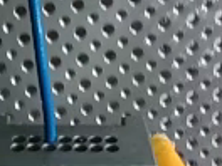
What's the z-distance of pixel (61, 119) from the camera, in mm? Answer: Roughly 379 millimeters from the viewpoint.
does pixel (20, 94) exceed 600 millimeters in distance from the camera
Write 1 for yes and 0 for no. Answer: 0
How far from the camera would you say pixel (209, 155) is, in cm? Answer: 40.9 centimeters.
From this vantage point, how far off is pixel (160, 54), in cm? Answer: It's 36.9 centimeters away.
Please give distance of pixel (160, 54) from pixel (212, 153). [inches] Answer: That's roughly 3.8 inches.
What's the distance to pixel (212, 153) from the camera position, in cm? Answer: The depth is 40.8 centimeters.
